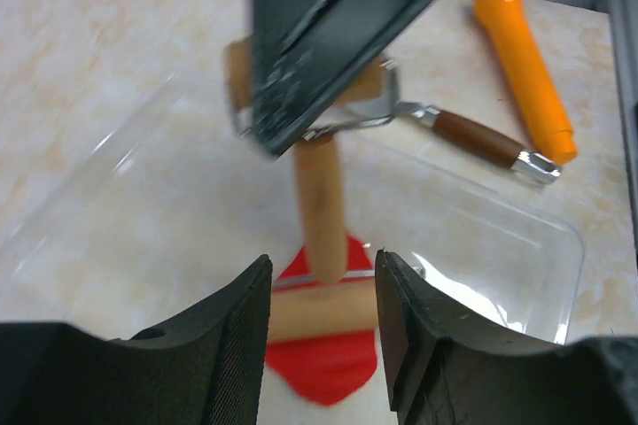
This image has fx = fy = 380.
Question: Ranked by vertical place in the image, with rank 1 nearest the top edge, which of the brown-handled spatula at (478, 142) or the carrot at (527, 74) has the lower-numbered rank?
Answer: the carrot

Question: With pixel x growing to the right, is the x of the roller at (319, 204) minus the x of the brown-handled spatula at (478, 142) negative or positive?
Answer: negative

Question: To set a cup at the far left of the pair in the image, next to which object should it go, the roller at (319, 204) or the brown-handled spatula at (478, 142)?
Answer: the roller

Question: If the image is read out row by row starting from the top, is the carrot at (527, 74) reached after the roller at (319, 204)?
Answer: no

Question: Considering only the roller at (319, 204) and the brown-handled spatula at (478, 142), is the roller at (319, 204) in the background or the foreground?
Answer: the foreground

